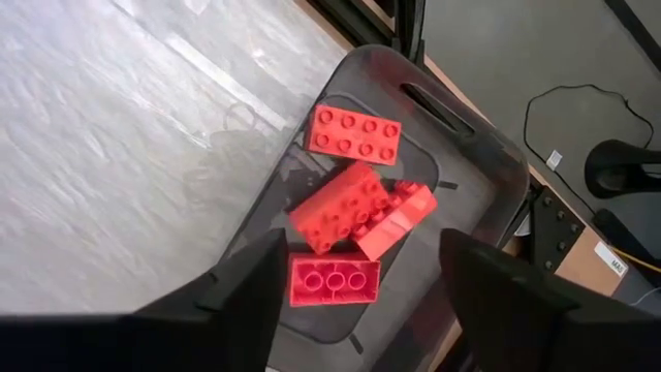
Does the spot at (28, 149) lie farther from the camera than the spot at (608, 257)? Write 1 for yes and 0 for no. Answer: 0
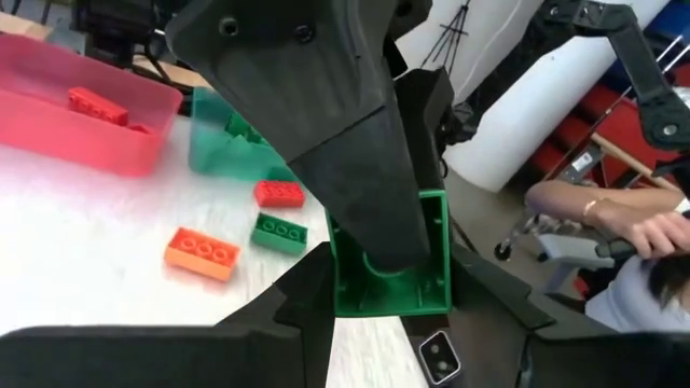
Does the spot at (287, 88) lie farther from the camera than the spot at (497, 240)? Write 1 for yes and 0 for no. Answer: 0
